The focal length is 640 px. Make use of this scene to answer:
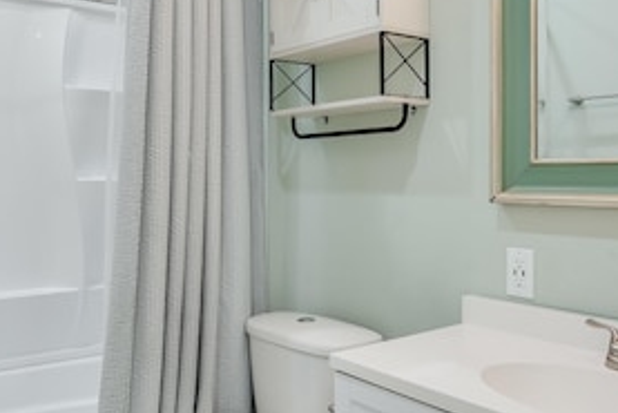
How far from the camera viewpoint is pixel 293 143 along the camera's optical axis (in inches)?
85.1

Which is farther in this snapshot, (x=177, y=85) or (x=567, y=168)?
(x=177, y=85)

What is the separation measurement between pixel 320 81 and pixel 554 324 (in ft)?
3.43

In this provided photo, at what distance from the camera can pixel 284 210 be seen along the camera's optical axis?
2196mm

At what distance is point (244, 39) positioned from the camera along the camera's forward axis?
201 cm

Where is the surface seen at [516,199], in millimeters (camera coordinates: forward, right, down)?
(1501, 466, -17)

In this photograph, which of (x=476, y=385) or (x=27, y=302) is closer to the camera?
(x=476, y=385)

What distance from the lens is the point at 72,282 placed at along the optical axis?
2.63 metres

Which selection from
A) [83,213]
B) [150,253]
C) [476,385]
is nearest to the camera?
[476,385]

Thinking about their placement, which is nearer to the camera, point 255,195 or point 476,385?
point 476,385

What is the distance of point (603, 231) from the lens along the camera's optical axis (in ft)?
4.52

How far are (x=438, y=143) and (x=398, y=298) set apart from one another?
17.5 inches

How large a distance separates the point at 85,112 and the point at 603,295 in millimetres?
2092

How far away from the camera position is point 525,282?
4.94ft

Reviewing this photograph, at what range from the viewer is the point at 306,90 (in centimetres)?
211

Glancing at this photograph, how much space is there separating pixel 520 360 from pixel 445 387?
29 centimetres

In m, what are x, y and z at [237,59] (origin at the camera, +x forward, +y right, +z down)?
(1.96, -0.23, -0.46)

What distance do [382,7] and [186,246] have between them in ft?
2.82

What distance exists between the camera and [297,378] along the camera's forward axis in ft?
5.78

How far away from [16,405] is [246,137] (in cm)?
145

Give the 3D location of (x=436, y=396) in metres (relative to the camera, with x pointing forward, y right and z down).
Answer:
(1.13, 0.21, 0.33)

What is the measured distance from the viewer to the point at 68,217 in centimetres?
261

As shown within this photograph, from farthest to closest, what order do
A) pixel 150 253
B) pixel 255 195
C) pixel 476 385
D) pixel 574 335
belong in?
pixel 255 195 → pixel 150 253 → pixel 574 335 → pixel 476 385
